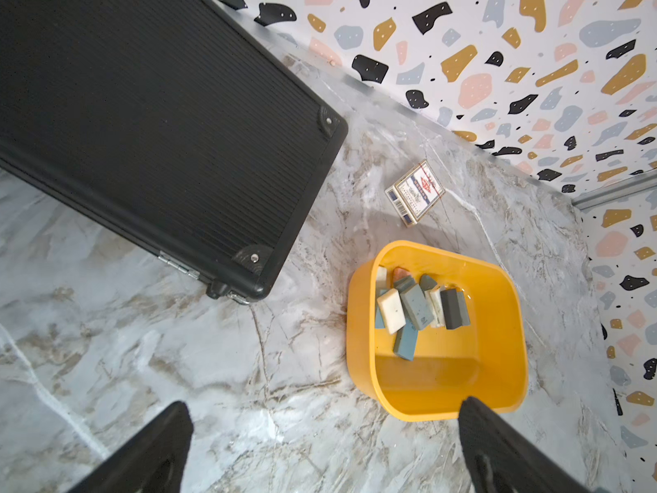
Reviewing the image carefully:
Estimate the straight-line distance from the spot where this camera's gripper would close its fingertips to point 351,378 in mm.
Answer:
222

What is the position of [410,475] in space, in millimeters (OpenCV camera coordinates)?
(93, 244, 307)

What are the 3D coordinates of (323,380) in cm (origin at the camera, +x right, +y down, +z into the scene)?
(-0.5, 13.1, 28.4)

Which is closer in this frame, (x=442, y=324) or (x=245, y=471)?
(x=245, y=471)

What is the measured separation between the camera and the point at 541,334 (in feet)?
1.615

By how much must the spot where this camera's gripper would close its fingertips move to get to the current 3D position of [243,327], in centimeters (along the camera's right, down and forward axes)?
(-8.0, 1.9, 16.6)

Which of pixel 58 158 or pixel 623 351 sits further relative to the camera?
pixel 623 351

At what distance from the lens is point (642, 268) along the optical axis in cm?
60.9

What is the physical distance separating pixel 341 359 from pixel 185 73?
0.288 metres

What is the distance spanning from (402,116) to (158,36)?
13.17 inches

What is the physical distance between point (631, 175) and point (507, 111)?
0.389 m

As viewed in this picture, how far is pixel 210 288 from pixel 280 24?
343 millimetres

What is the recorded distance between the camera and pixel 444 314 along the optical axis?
33.8cm

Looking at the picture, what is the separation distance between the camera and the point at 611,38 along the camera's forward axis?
0.374 meters

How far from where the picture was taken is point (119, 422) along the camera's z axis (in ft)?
0.666

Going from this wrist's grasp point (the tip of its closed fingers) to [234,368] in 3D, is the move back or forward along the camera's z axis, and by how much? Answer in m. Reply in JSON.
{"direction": "forward", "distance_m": 0.154}

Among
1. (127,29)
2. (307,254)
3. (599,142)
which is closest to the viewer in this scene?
(127,29)

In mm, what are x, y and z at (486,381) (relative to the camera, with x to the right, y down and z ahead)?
(210, 169, 365)

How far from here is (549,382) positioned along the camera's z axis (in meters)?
0.472

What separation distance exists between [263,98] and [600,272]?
83.9cm

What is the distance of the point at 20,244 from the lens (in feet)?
0.661

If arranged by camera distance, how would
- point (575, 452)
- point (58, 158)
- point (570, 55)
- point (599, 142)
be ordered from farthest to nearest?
point (599, 142) > point (575, 452) > point (570, 55) > point (58, 158)

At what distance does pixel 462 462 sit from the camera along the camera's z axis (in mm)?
346

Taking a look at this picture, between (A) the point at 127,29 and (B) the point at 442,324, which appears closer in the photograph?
(A) the point at 127,29

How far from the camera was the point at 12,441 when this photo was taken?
0.176m

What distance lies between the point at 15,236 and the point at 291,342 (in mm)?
229

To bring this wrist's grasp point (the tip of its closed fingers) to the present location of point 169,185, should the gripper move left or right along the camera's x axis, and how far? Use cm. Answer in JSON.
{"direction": "left", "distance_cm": 11.6}
